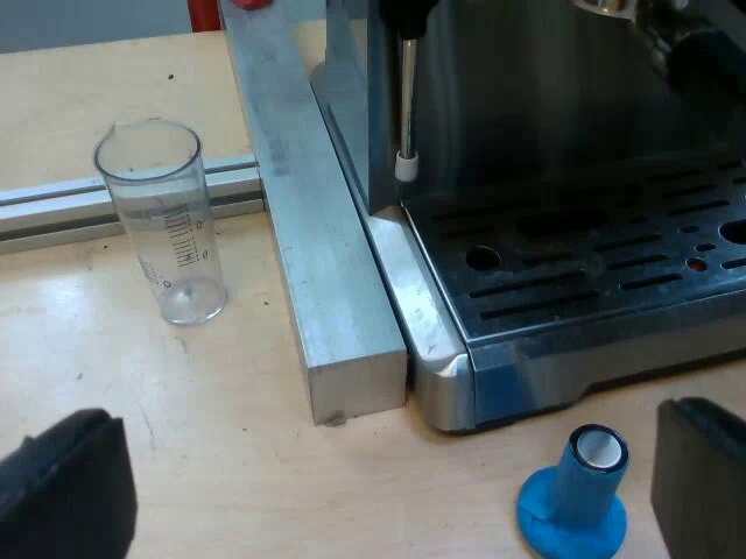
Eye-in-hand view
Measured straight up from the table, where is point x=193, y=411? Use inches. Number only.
0.0
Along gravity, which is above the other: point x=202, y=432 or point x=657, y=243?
point x=657, y=243
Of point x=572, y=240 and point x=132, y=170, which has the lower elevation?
point x=572, y=240
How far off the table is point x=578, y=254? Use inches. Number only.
2.2
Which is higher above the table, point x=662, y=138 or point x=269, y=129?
point x=662, y=138
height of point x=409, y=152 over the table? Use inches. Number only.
3.7
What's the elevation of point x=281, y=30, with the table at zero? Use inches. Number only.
1.9
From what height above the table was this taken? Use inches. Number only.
12.7
